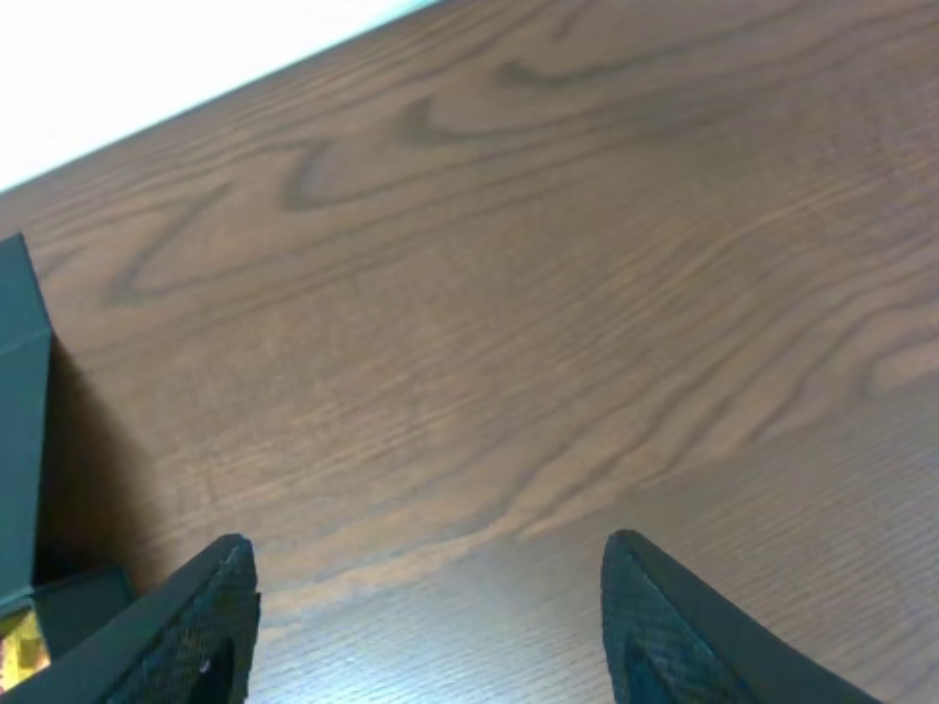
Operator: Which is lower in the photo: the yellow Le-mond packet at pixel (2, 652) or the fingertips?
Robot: the yellow Le-mond packet at pixel (2, 652)
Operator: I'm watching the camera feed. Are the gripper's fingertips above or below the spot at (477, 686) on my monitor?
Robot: above
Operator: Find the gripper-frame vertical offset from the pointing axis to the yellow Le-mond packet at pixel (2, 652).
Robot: down 24.3cm
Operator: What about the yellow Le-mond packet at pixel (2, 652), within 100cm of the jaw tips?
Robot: yes
